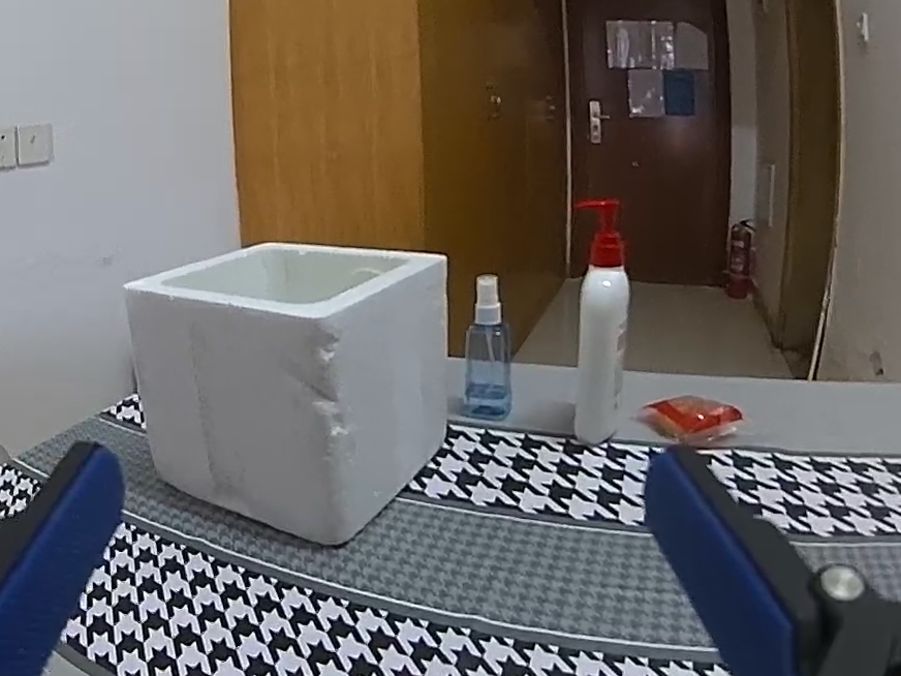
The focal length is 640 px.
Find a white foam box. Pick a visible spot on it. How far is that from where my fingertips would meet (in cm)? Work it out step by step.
Where the fingertips would meet: at (387, 441), depth ≈ 12.9 cm
White foam box: at (286, 367), depth ≈ 36.1 cm
Ahead = object depth − fingertip depth = 36.1 − 12.9 = 23.2 cm
Right of the fingertips ≈ -5.7 cm
Down from the fingertips ≈ 2.2 cm
Total distance = √(ahead² + right² + down²) = √(23.2² + (-5.7)² + 2.2²) = 24.0 cm
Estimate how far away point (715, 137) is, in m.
3.43
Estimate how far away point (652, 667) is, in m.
0.25
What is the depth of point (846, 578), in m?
0.06
